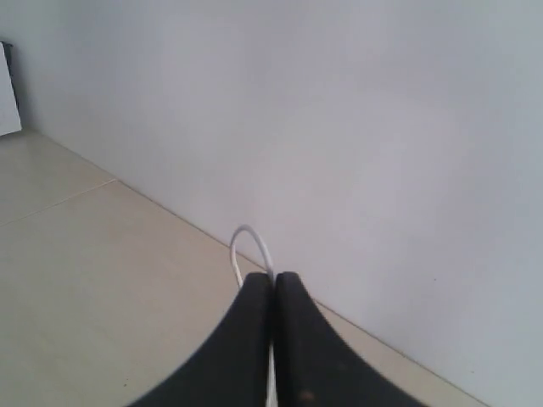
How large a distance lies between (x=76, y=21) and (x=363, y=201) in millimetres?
723

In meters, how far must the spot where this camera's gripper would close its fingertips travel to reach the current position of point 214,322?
0.632

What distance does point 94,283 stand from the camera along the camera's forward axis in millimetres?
766

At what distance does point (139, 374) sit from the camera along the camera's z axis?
622 mm

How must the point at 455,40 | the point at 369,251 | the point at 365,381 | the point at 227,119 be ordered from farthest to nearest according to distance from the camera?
the point at 227,119 > the point at 369,251 > the point at 455,40 > the point at 365,381

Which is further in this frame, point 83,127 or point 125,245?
point 83,127

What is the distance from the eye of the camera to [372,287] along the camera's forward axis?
675 millimetres

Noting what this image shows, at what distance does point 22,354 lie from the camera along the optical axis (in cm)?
63.3

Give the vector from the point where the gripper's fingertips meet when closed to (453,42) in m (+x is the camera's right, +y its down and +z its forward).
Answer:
(0.198, -0.188, 0.334)

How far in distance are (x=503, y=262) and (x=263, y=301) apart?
51.8cm

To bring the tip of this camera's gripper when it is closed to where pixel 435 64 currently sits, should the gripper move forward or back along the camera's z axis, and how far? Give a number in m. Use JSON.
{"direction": "forward", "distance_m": 0.355}

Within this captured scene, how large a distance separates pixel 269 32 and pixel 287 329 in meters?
0.569

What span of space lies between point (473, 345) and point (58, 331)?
62.9cm

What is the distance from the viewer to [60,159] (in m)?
1.139

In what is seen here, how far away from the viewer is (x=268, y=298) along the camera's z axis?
0.100m

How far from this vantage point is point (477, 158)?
0.490 m

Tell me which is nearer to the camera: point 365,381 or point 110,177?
point 365,381

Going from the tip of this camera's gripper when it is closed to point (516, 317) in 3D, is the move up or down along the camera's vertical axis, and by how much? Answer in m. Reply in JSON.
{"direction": "down", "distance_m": 0.135}

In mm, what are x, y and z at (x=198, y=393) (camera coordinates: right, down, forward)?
(-11, 31, 63)

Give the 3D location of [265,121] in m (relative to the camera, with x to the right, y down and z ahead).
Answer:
(-0.006, -0.106, 0.674)

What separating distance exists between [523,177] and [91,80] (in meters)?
0.880

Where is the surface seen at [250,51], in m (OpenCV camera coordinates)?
(-0.029, -0.206, 0.633)

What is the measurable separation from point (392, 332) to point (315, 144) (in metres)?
0.335

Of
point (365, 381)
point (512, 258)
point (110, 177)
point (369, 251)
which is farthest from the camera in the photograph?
point (110, 177)

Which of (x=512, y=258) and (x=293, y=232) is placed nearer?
(x=512, y=258)

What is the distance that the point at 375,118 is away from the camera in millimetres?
549

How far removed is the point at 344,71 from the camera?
549 millimetres
